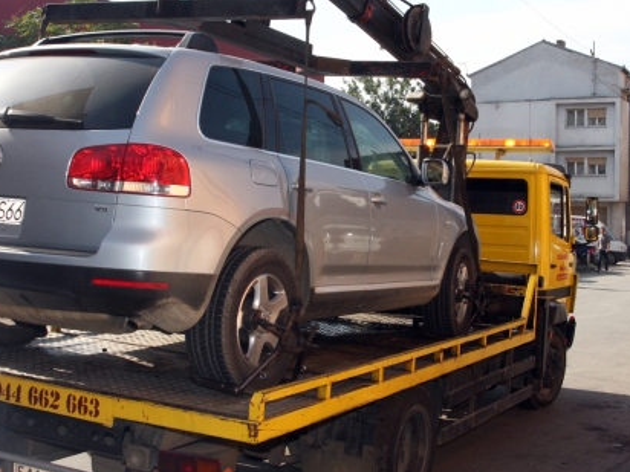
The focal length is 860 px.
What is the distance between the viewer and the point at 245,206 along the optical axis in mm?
4194

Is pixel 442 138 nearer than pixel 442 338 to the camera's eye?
No

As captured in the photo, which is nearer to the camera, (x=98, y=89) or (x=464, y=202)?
(x=98, y=89)

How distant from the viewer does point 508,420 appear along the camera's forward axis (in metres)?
8.22

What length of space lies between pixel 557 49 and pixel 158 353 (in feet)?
159

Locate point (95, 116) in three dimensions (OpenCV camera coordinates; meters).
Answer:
(-1.01, -0.55, 4.04)

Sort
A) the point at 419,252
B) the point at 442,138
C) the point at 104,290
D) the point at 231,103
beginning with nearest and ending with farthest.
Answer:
the point at 104,290 → the point at 231,103 → the point at 419,252 → the point at 442,138

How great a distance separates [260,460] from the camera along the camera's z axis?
4.81m

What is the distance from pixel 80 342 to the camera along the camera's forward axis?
17.7ft

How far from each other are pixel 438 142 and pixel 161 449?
4749 millimetres

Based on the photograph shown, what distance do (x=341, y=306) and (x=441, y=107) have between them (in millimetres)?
3488

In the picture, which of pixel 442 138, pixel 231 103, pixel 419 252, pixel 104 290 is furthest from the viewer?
pixel 442 138

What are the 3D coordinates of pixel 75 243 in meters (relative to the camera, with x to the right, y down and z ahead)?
(-1.05, 0.03, 3.86)

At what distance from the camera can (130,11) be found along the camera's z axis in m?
5.23

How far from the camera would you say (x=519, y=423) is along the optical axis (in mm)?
8079

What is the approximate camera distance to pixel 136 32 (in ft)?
16.3

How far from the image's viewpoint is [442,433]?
18.7 feet

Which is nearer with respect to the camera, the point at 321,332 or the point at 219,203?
the point at 219,203

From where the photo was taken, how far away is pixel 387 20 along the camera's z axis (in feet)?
25.2

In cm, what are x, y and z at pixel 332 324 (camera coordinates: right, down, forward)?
(14, 70, 688)

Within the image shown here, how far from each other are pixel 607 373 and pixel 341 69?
5856 millimetres

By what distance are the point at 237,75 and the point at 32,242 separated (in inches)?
53.8

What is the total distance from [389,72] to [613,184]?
44.8 metres
